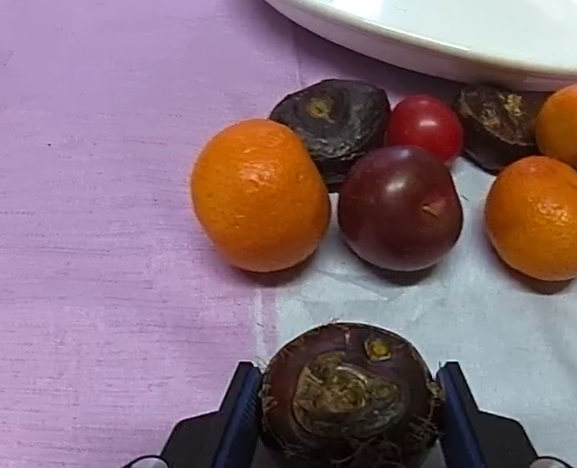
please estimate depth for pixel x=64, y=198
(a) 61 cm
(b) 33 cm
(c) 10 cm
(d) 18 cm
d
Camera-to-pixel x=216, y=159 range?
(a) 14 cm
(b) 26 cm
a
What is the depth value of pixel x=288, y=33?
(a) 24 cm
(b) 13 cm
a
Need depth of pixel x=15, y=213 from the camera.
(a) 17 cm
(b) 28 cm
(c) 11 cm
a
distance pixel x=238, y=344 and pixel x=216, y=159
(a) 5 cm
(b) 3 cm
a
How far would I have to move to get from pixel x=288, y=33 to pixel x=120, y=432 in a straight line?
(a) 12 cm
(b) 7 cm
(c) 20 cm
c
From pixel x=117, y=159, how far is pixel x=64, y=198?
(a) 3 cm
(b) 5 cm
a
